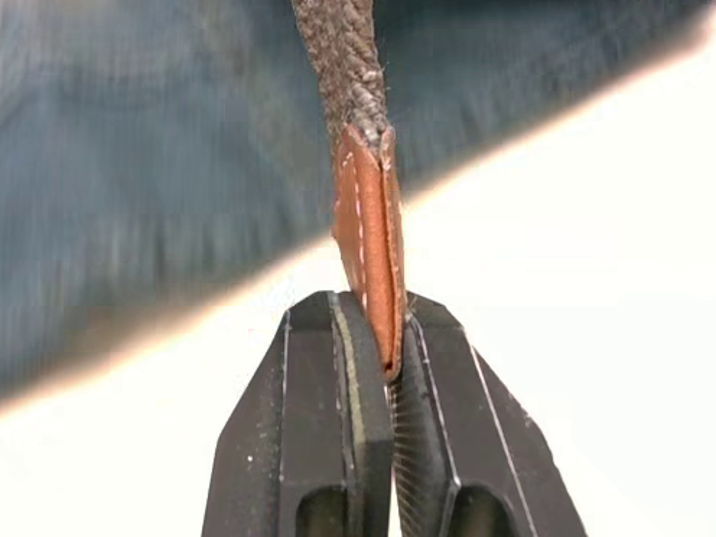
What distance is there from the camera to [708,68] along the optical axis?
0.193 meters

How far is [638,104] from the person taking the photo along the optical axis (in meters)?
0.193

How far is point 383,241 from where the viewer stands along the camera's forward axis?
0.267ft

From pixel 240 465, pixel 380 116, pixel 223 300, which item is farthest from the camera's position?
pixel 223 300

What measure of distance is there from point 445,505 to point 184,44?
0.208m

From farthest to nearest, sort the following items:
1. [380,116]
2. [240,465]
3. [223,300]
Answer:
[223,300] → [380,116] → [240,465]

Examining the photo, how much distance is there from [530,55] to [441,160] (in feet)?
0.162

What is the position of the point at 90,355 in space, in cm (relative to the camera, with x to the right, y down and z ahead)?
(-8.7, 2.8, 18.2)

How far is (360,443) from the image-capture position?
63 mm

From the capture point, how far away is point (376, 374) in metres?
0.070

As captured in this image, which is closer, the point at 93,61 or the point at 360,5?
the point at 360,5

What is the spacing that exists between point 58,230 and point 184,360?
0.065 m

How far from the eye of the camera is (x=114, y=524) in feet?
0.553

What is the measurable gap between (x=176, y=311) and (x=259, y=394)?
12.3 centimetres

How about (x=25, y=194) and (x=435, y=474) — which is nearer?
(x=435, y=474)

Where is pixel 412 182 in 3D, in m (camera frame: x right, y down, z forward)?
(0.018, -0.028, 0.190)

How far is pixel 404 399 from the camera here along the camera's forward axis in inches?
2.92

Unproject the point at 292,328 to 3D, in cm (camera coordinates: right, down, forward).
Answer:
(-0.9, 0.8, 7.5)

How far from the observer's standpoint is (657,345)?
162mm

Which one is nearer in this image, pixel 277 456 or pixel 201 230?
pixel 277 456

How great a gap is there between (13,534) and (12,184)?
0.120 m

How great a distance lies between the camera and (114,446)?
17.8 cm
